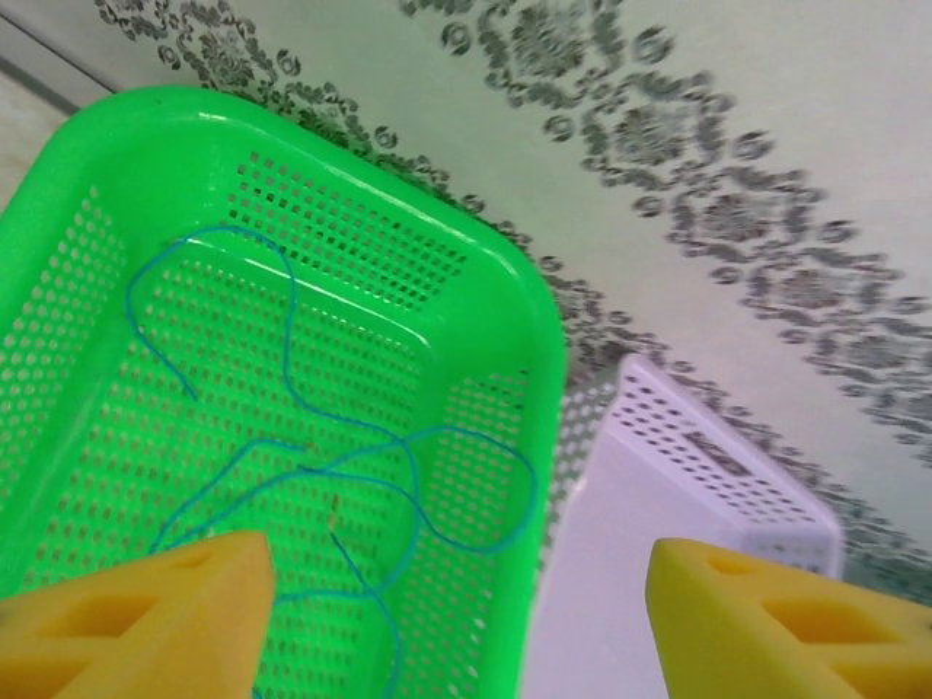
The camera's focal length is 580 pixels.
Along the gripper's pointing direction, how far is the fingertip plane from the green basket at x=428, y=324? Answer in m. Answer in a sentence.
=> The forward offset of the green basket at x=428, y=324 from the gripper's fingertips along the gripper's pointing direction is 0.280m.
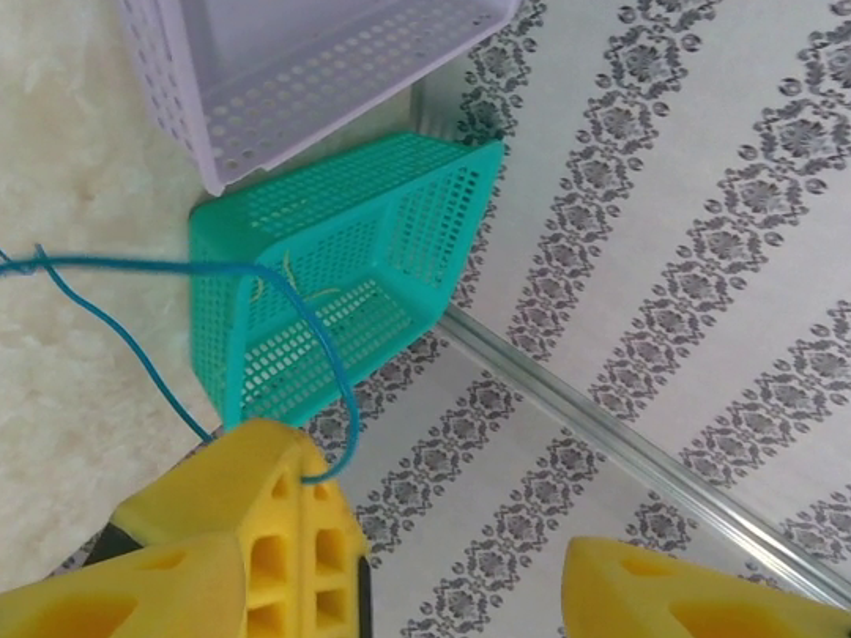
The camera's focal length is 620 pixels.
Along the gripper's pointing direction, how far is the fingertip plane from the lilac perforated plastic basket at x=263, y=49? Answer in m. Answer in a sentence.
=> The forward offset of the lilac perforated plastic basket at x=263, y=49 from the gripper's fingertips along the gripper's pointing direction is 0.423m.
